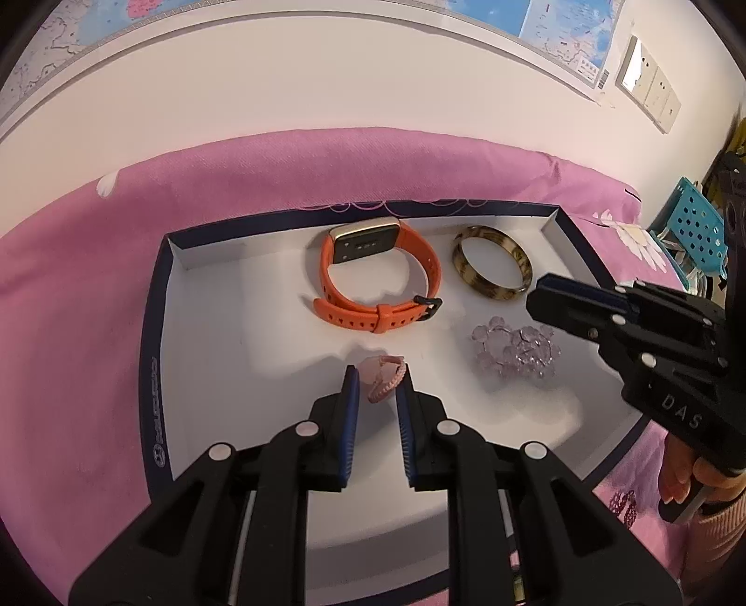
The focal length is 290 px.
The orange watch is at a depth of 0.156 m.
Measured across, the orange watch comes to 0.064 m.
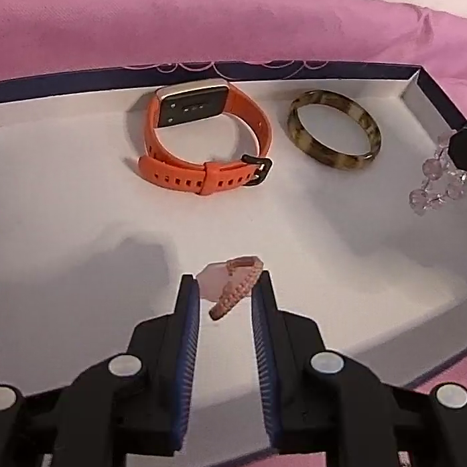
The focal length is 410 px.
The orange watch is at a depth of 0.218 m.
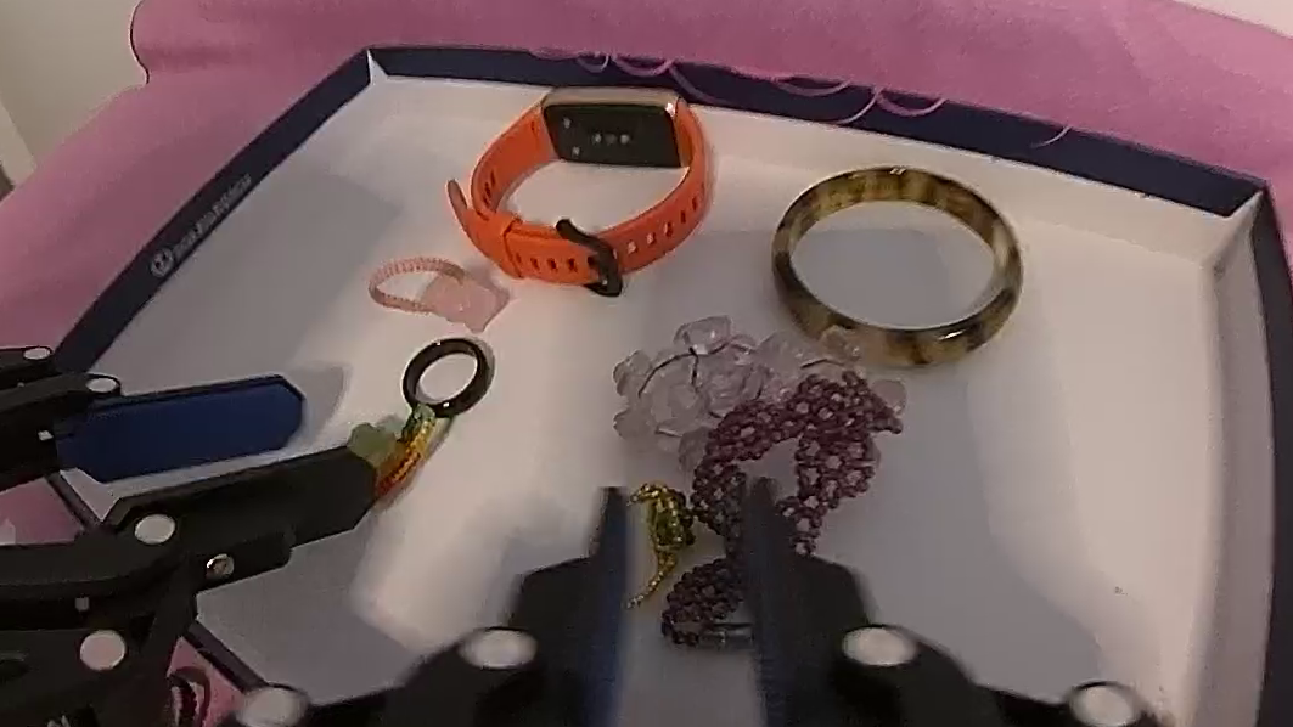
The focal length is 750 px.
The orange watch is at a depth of 0.205 m.
